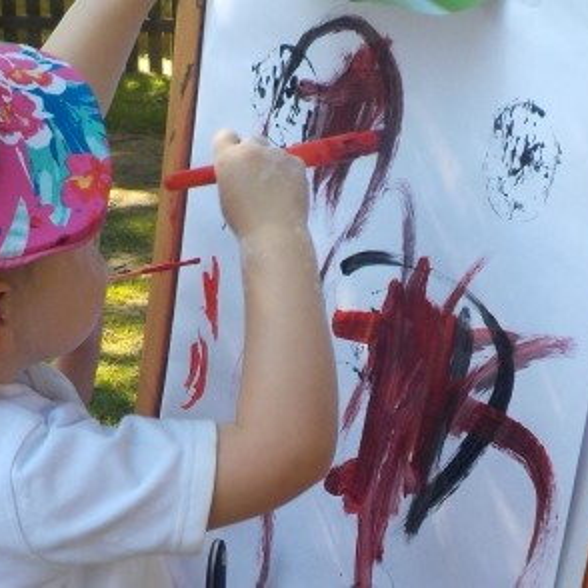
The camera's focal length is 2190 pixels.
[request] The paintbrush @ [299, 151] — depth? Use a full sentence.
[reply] The camera sees the paintbrush @ [299, 151] at a depth of 144 cm.
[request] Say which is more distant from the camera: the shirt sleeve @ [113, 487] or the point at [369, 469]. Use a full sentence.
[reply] Measured from the camera, the farther of the shirt sleeve @ [113, 487] and the point at [369, 469] is the point at [369, 469].
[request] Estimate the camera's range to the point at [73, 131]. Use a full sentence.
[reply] The photo places the point at [73, 131] at a depth of 127 cm.
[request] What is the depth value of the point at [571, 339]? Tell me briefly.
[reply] The point at [571, 339] is at a depth of 140 cm.
